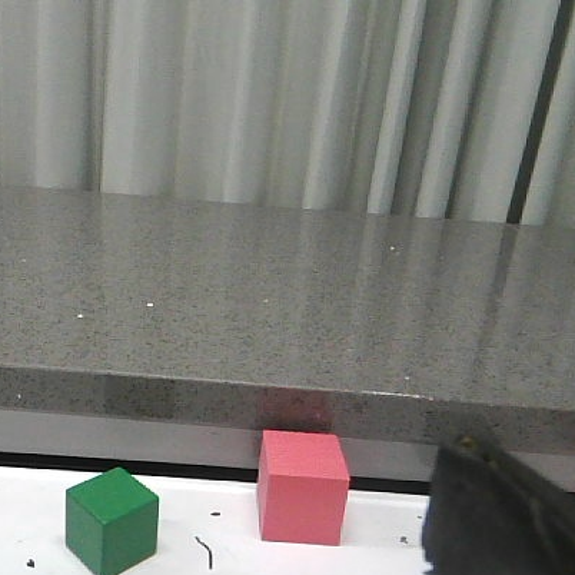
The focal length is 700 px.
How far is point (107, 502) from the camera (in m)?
0.481
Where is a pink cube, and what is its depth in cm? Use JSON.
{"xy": [303, 478], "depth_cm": 50.6}
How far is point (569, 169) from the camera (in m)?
1.138
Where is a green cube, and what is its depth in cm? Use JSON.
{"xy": [113, 511], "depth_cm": 47.3}
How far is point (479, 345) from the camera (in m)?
0.667
